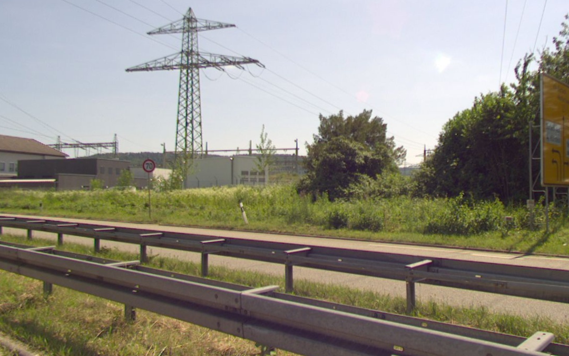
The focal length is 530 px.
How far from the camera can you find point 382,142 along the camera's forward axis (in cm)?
3460

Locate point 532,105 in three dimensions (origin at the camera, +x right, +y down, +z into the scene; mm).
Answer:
(11779, -3332, 24045)

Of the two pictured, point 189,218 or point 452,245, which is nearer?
point 452,245

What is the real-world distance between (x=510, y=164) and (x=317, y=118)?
15333mm

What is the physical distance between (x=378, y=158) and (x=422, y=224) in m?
13.1

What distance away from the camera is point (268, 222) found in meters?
23.6

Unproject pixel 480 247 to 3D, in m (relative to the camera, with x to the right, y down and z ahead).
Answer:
(5.87, 2.03, 15.32)

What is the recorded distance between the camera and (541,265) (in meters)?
11.6

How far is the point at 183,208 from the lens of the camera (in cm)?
3453

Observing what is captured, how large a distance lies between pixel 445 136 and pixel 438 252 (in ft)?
44.7

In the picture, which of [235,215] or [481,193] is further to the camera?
[235,215]

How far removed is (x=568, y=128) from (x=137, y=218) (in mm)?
22571

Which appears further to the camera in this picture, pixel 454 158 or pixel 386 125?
pixel 386 125

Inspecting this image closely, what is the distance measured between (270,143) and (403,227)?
20.1 m

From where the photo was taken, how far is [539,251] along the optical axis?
14.1 m

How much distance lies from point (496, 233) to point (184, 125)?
56.0m

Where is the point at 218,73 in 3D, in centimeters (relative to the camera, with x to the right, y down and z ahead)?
(-831, -1301, 6779)

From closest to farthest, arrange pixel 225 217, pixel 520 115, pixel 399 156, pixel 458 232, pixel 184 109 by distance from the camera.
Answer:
pixel 458 232
pixel 520 115
pixel 225 217
pixel 399 156
pixel 184 109

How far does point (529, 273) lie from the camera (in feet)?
33.6

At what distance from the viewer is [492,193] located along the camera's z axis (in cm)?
2479

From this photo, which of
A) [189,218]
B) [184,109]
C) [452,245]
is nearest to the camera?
[452,245]

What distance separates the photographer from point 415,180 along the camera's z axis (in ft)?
91.8

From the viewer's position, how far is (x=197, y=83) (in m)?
67.8
